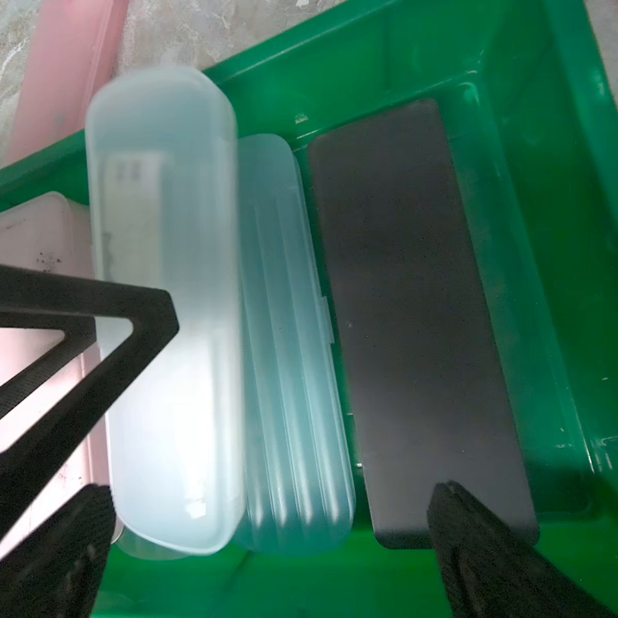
Q1. Is the pink pencil case at (24,235) farther than 34cm from the gripper's fingertips by straight-line distance?
A1. no

Q2. Determine whether the gripper, moving straight ahead, would come within 1cm of the translucent blue case at (291,347). Is it so?
A2. no

Q3. Determine whether the gripper lies to the right or left of the black case at (415,321) in image coordinates.
A3. left

Q4. gripper needs to back off from the black case at (415,321) — up or down in the frame?
A4. down

